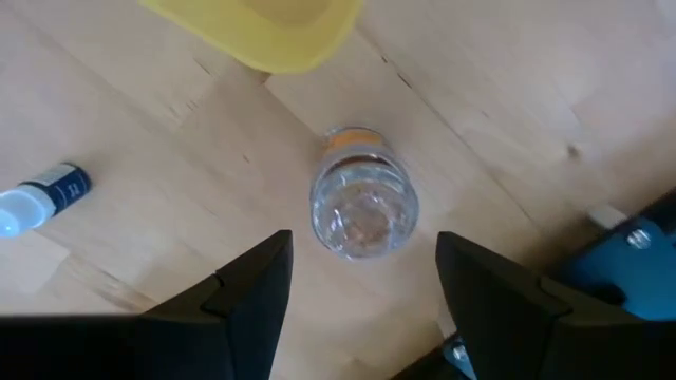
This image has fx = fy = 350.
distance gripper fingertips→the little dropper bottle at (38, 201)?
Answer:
5.4 inches
